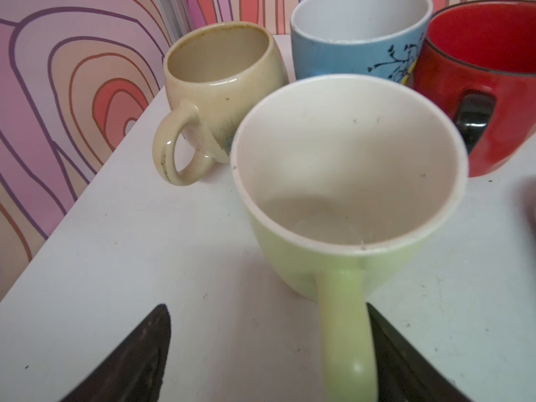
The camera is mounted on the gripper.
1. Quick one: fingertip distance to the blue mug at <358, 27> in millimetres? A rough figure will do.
194
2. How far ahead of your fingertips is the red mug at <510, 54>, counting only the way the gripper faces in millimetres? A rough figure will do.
130
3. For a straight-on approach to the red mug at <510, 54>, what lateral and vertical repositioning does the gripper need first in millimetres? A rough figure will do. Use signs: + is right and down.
180, -86
